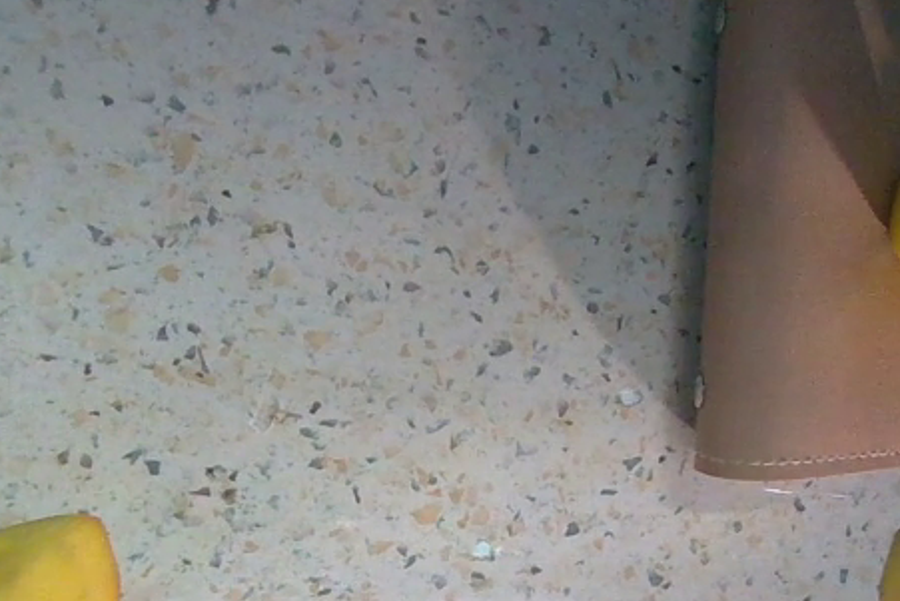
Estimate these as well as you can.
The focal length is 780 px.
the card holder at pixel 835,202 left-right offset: Right by 6.6cm.
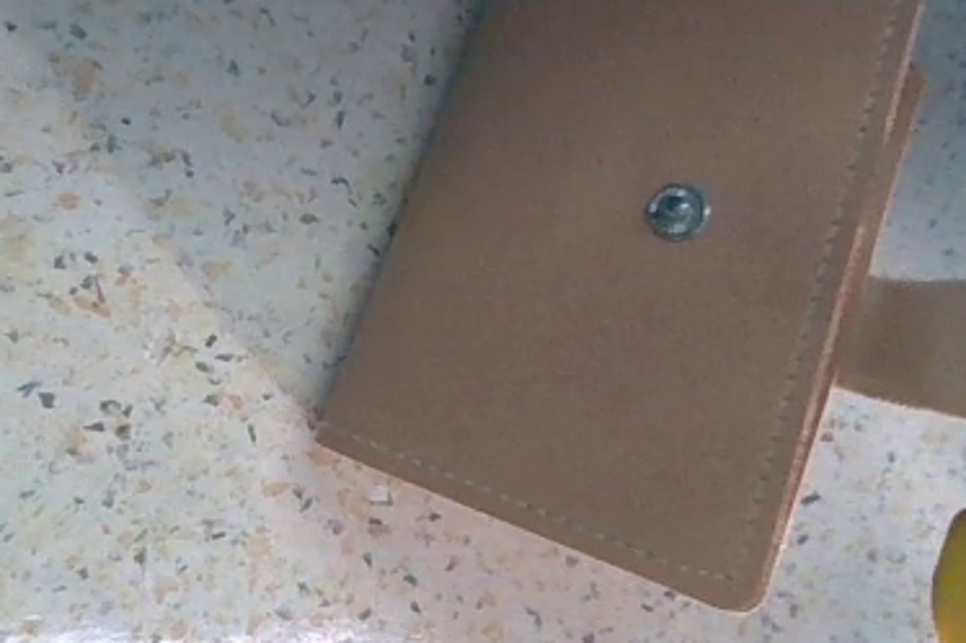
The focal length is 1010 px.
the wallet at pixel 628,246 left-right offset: Right by 3.0cm.
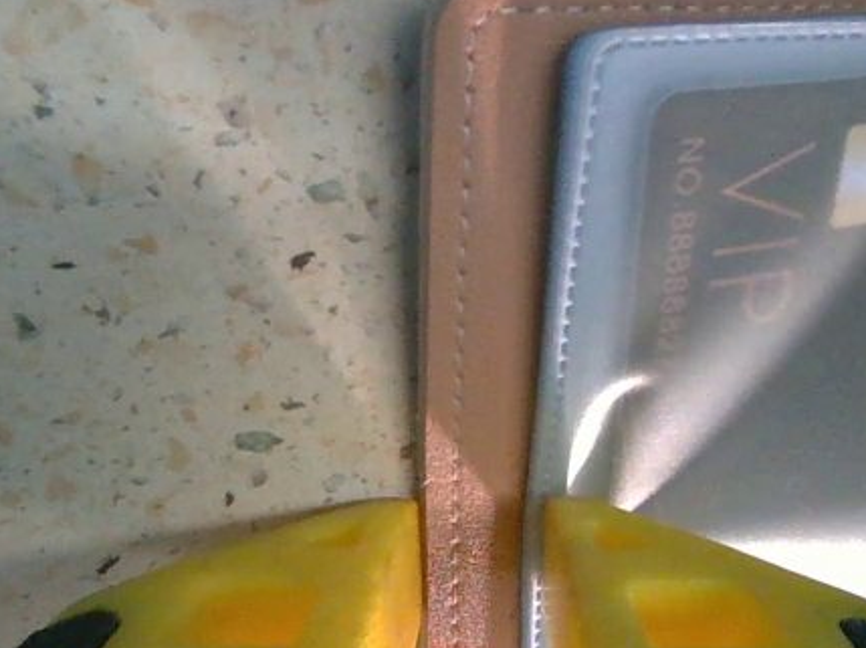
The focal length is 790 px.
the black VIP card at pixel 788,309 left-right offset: Right by 3.4cm.
